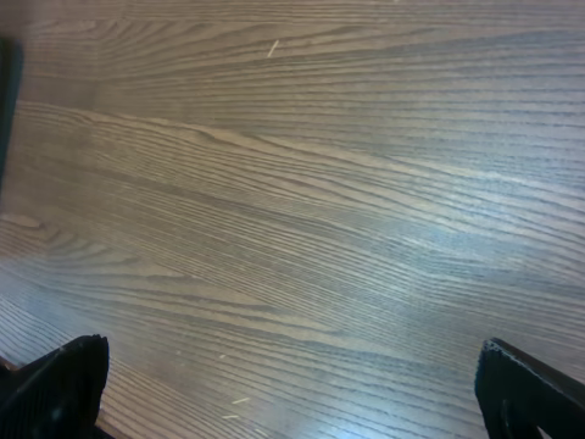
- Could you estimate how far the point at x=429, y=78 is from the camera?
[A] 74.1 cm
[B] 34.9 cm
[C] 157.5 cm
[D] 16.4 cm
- B
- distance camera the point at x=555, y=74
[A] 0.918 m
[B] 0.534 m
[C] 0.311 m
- C
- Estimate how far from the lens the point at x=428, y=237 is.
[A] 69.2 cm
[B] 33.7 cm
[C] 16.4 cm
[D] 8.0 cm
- B
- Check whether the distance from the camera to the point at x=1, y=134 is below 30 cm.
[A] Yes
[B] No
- B
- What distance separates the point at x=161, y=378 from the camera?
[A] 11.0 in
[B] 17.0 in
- B
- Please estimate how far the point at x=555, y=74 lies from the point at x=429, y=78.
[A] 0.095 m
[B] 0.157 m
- A
